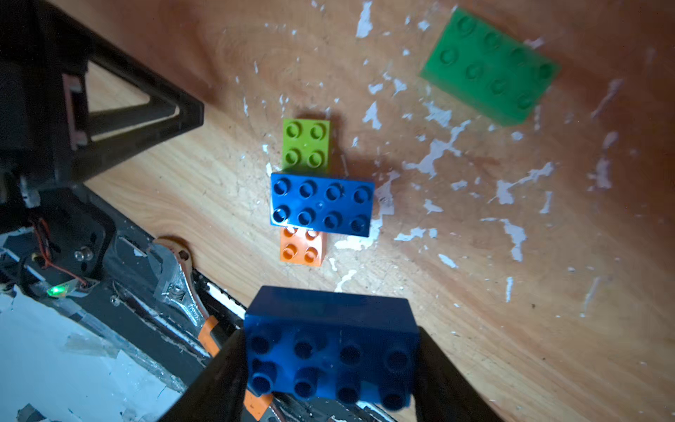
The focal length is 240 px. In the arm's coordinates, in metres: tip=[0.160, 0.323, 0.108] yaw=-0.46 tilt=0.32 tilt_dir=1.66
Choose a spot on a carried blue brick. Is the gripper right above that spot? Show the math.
Carried blue brick: at (331, 329)
Where the gripper would land: (332, 341)
Offset right in the picture ~ 0.001 m
Offset up in the picture ~ 0.012 m
Picture right, in the arm's axes = (cos(yaw), sin(yaw)) = (cos(-0.46), sin(-0.46)) = (0.896, -0.444)
Picture up, in the arm's axes = (-sin(yaw), cos(yaw)) = (0.444, 0.896)
Move = offset right * picture right + offset up * picture up = 0.001 * (0.896, -0.444) + 0.012 * (0.444, 0.896) = (0.006, 0.010) m
New position = tip + move = (0.160, 0.323) + (0.006, 0.010) = (0.166, 0.333) m
Length of the move = sqrt(0.006**2 + 0.010**2) = 0.012 m
Lined up (within 0.02 m)? 0.012 < 0.02, so yes
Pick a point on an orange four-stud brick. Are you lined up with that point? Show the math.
Orange four-stud brick: at (303, 248)
Where the gripper would land: (332, 341)
Offset right in the picture ~ -0.035 m
Offset up in the picture ~ 0.007 m
Picture right, in the arm's axes = (cos(yaw), sin(yaw)) = (cos(-0.46), sin(-0.46)) = (0.896, -0.444)
Picture up, in the arm's axes = (-sin(yaw), cos(yaw)) = (0.444, 0.896)
Move = offset right * picture right + offset up * picture up = -0.035 * (0.896, -0.444) + 0.007 * (0.444, 0.896) = (-0.028, 0.022) m
New position = tip + move = (0.160, 0.323) + (-0.028, 0.022) = (0.132, 0.345) m
Length of the move = sqrt((-0.028)**2 + 0.022**2) = 0.036 m
Lined up (within 0.02 m)? 0.036 >= 0.02, so no
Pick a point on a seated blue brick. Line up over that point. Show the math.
Seated blue brick: at (320, 204)
Where the gripper would land: (332, 341)
Offset right in the picture ~ -0.017 m
Offset up in the picture ~ 0.042 m
Picture right, in the arm's axes = (cos(yaw), sin(yaw)) = (cos(-0.46), sin(-0.46)) = (0.896, -0.444)
Picture up, in the arm's axes = (-sin(yaw), cos(yaw)) = (0.444, 0.896)
Move = offset right * picture right + offset up * picture up = -0.017 * (0.896, -0.444) + 0.042 * (0.444, 0.896) = (0.003, 0.045) m
New position = tip + move = (0.160, 0.323) + (0.003, 0.045) = (0.163, 0.368) m
Length of the move = sqrt(0.003**2 + 0.045**2) = 0.045 m
Already lined up (within 0.02 m)? 0.045 >= 0.02, so no
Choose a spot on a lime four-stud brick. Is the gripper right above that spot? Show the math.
Lime four-stud brick: at (306, 145)
Where the gripper would land: (332, 341)
Offset right in the picture ~ -0.032 m
Offset up in the picture ~ 0.076 m
Picture right, in the arm's axes = (cos(yaw), sin(yaw)) = (cos(-0.46), sin(-0.46)) = (0.896, -0.444)
Picture up, in the arm's axes = (-sin(yaw), cos(yaw)) = (0.444, 0.896)
Move = offset right * picture right + offset up * picture up = -0.032 * (0.896, -0.444) + 0.076 * (0.444, 0.896) = (0.005, 0.082) m
New position = tip + move = (0.160, 0.323) + (0.005, 0.082) = (0.165, 0.405) m
Length of the move = sqrt(0.005**2 + 0.082**2) = 0.082 m
Lined up (within 0.02 m)? 0.082 >= 0.02, so no
